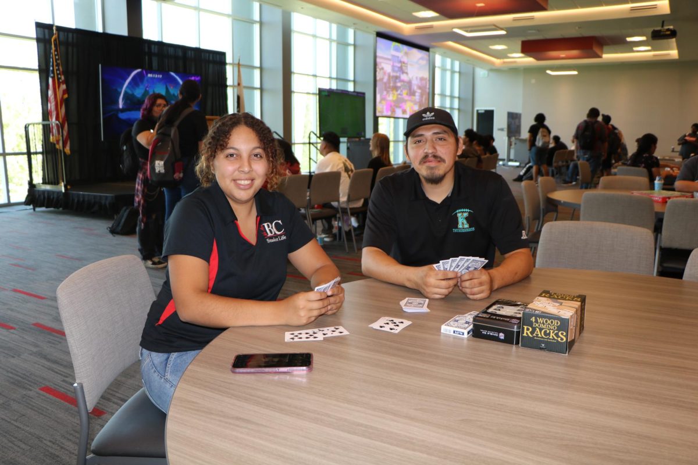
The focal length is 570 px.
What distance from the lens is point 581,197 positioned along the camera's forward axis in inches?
175

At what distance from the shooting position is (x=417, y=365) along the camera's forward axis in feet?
4.17

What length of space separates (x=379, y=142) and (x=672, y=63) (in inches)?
614

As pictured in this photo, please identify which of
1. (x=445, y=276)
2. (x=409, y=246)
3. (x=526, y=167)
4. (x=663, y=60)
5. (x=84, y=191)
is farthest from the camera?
(x=663, y=60)

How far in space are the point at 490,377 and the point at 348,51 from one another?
45.2ft

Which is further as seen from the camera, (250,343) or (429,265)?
(429,265)

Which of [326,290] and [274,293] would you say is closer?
[326,290]

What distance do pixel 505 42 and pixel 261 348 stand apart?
15190 mm

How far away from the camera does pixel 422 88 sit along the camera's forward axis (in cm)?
1611

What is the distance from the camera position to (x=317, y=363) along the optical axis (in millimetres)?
1279

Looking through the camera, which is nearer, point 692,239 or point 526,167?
point 692,239

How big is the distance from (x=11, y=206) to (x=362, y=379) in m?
9.61

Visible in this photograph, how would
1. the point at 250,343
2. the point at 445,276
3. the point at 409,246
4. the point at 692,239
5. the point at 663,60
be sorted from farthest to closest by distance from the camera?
1. the point at 663,60
2. the point at 692,239
3. the point at 409,246
4. the point at 445,276
5. the point at 250,343

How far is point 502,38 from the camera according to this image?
13.6 meters

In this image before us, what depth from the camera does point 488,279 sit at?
1.77m

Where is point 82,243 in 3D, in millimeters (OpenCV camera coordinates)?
(-3009, 128, 6406)

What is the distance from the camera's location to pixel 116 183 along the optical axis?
9.79m

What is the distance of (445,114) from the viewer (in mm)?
2389

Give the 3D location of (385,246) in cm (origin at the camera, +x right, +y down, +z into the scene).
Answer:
(15, 6, 225)

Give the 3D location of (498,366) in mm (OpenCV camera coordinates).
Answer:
(336, 300, 1272)

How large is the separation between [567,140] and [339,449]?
832 inches

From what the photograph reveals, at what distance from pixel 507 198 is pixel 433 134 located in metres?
0.40

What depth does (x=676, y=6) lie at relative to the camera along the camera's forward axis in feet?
31.7
